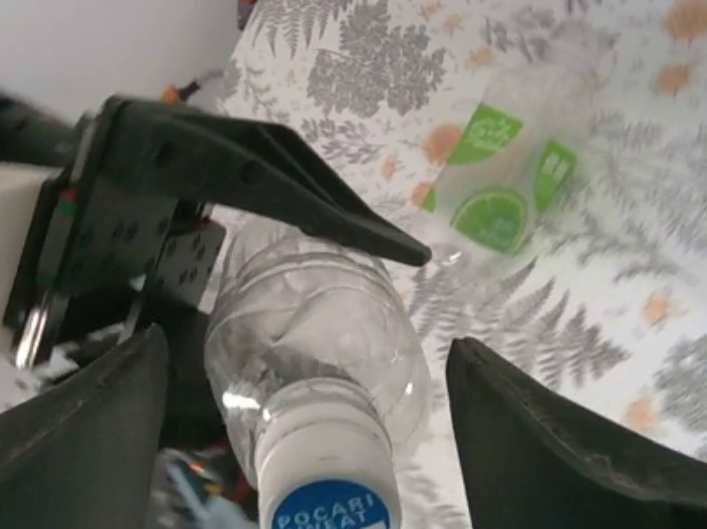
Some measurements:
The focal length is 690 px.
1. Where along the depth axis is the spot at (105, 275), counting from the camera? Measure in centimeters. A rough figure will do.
about 21 centimeters
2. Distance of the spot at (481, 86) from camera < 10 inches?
no
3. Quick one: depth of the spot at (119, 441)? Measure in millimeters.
about 109 millimeters
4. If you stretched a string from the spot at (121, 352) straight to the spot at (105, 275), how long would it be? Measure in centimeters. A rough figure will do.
about 9 centimeters
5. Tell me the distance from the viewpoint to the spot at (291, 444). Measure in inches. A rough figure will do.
about 6 inches
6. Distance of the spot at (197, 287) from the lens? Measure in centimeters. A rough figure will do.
about 28 centimeters
